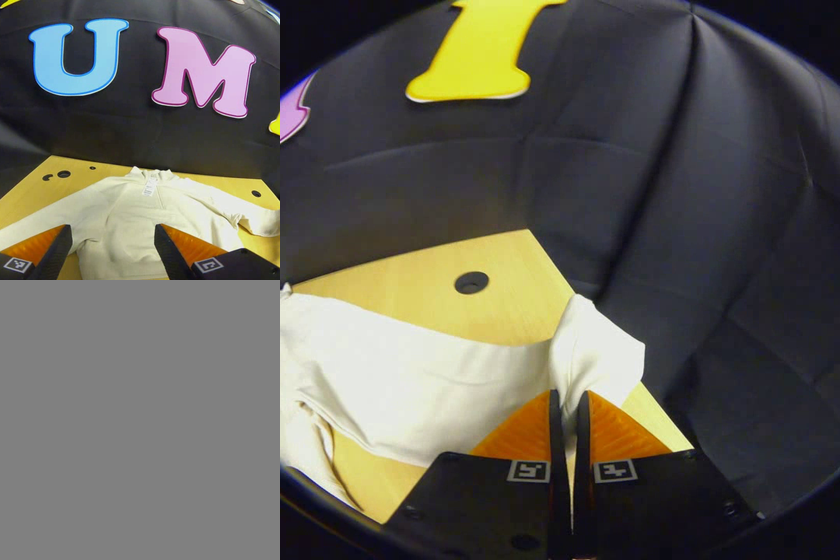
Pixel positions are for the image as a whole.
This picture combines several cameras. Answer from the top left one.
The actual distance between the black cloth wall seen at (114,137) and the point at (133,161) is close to 15cm.
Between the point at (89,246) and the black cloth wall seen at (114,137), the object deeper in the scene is the black cloth wall seen at (114,137).
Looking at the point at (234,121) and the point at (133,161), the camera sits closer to the point at (234,121).
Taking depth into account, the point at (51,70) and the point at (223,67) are 54cm apart.
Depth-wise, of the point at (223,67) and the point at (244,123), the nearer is the point at (223,67).
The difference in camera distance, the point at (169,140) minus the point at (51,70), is 15cm.
